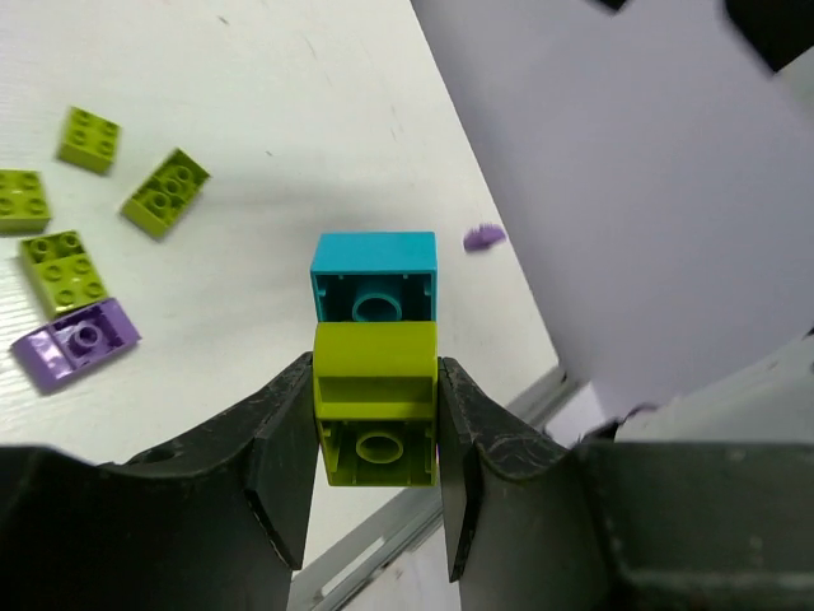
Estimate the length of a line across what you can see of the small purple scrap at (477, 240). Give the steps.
Physical size ≈ 6.1 cm
Opposite edges: (464, 247), (502, 228)
Size in pixels = √((502 − 464)² + (247 − 228)²) = 42 px
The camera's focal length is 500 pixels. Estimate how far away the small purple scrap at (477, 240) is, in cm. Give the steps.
Depth = focal length × physical size / size in pixels = 500 × 6.1 / 42 = 72.6 cm
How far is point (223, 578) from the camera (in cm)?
6.8
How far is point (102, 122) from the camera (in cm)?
34.1
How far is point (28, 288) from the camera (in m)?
0.298
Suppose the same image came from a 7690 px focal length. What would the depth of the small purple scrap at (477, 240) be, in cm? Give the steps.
Depth = focal length × physical size / size in pixels = 7690 × 6.1 / 42 = 1116.9 cm
